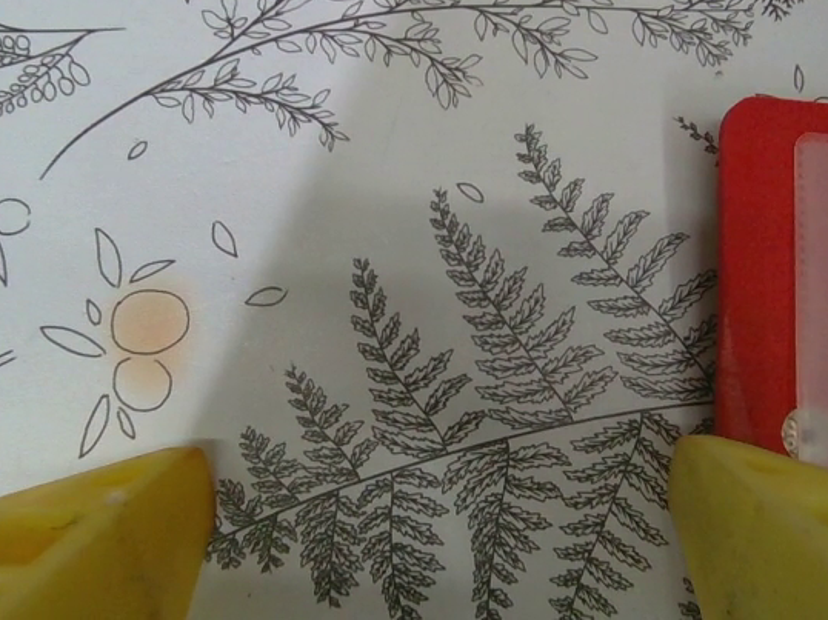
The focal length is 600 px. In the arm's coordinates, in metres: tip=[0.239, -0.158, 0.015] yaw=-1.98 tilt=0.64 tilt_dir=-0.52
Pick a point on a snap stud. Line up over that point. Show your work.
Snap stud: pixel (802, 426)
Spot straight below the gripper: (437, 466)
Error right in the picture ≈ 0.058 m
Error up in the picture ≈ 0.005 m
Picture right, in the arm's axes = (cos(yaw), sin(yaw)) = (cos(-1.98), sin(-1.98)) = (-0.398, -0.917)
Picture up, in the arm's axes = (-sin(yaw), cos(yaw)) = (0.917, -0.398)
Move = error right · picture right + error up · picture up = 0.058 · (-0.398, -0.917) + 0.005 · (0.917, -0.398) = (-0.018, -0.055) m
New position = tip + move = (0.239, -0.158) + (-0.018, -0.055) = (0.221, -0.213) m
Length of the move = √((-0.018)² + (-0.055)²) = 0.058 m
Lined up to begin with (within 0.02 m)? 0.058 ≥ 0.02, so no
